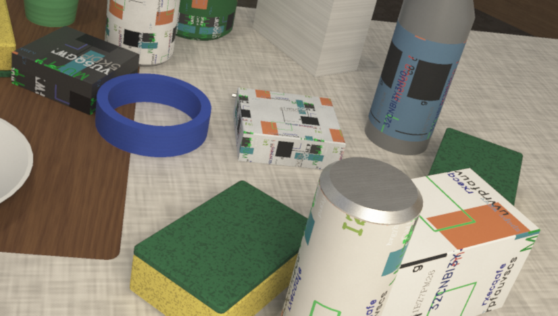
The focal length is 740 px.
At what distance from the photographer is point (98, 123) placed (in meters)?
0.589

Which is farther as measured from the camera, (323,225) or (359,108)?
(359,108)

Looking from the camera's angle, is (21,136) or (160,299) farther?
(21,136)

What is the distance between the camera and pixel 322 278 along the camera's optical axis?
37.0cm

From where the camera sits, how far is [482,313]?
502 millimetres

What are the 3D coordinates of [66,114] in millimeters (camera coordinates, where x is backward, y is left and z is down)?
(-604, 174, -35)

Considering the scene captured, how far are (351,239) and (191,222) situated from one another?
0.478 ft

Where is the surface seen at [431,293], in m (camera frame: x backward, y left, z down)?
(-0.451, -0.094, 0.083)

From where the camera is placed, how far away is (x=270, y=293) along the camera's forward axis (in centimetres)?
46.2

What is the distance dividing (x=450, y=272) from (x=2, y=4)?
0.475m

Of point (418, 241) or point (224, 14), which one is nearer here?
point (418, 241)

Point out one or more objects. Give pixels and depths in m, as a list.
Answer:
- sponge [220,256]: 0.445 m
- box [286,129]: 0.600 m

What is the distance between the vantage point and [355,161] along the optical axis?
37.7 cm

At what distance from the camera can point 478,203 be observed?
19.06 inches

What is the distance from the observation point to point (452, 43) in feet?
1.973

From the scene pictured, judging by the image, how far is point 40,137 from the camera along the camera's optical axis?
57.0 centimetres

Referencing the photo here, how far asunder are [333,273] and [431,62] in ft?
0.968

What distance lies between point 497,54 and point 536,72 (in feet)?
0.170
